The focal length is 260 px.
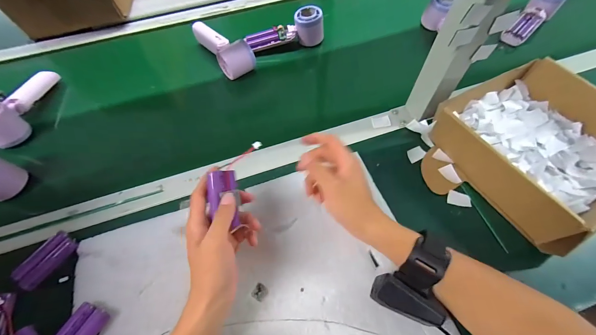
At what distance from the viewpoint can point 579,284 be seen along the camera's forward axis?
314mm

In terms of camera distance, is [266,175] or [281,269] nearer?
[281,269]

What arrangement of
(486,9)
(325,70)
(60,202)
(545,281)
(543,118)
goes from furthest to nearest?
(325,70) → (60,202) → (543,118) → (545,281) → (486,9)

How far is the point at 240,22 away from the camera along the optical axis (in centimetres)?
60.1

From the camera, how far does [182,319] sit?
24.7 cm

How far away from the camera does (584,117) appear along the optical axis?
15.36 inches

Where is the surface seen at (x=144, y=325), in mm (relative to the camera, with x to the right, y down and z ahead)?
(-176, 181, 302)

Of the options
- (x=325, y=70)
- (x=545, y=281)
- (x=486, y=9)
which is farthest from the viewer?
(x=325, y=70)

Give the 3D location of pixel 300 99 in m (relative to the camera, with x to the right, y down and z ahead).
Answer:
(0.009, -0.223, 0.868)

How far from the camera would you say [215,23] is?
1.876 feet

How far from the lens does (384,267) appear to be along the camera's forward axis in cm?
32.6

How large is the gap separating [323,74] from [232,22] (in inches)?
13.44

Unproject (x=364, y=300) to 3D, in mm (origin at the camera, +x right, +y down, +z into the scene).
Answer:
(77, 153, 305)

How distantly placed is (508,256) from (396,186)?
156 millimetres

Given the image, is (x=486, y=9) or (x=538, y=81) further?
(x=538, y=81)

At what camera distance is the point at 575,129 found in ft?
1.27

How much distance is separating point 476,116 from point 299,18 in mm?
361

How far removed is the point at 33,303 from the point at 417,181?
51.3 centimetres

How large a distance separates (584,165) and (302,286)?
0.43 metres

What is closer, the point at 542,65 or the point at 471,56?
the point at 471,56

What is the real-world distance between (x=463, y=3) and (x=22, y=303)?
0.61 m

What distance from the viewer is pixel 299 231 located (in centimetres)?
35.1

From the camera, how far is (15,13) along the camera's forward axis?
0.55 m
